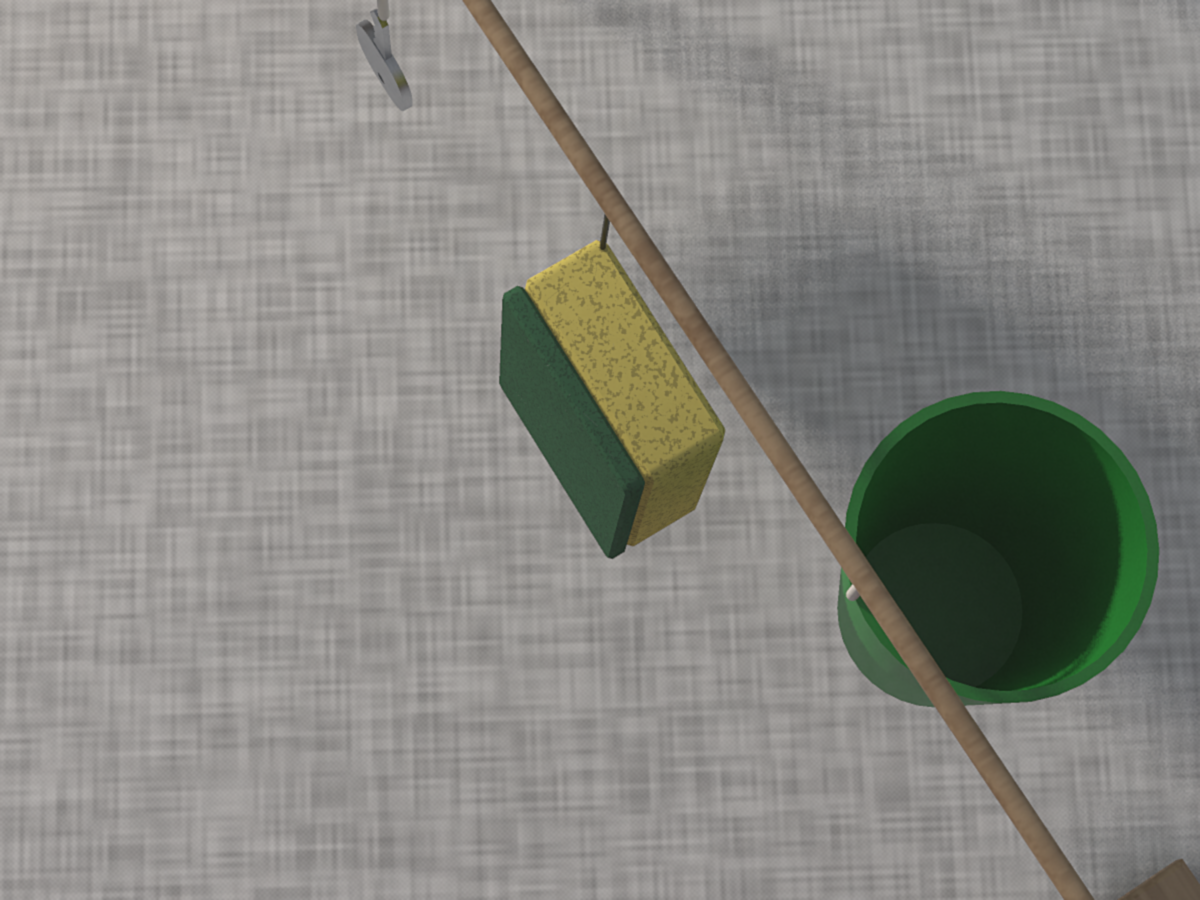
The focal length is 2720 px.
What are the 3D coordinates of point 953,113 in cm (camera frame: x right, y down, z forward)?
(11.7, -11.1, 90.0)

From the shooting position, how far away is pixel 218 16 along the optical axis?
35.27 inches

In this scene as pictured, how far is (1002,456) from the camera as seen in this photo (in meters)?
0.705

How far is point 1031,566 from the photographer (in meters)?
0.745

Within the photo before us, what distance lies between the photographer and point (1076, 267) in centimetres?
89.0

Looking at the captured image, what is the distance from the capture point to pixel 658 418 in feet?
2.248

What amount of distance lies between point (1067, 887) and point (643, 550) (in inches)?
10.52

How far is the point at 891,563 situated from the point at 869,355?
137 mm

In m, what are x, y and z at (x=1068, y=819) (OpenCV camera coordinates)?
(0.146, 0.115, 0.851)

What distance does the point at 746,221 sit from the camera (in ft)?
2.916

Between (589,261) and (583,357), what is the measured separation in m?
0.025

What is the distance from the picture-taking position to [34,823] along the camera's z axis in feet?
2.743

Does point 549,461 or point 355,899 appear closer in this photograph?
point 549,461

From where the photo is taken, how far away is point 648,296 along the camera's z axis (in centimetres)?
88.2

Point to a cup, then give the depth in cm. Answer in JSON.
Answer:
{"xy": [1000, 549], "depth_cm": 75.8}

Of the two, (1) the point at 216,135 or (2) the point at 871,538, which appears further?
(1) the point at 216,135

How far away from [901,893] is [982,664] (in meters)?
0.120

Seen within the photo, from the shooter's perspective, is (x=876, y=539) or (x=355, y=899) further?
(x=355, y=899)
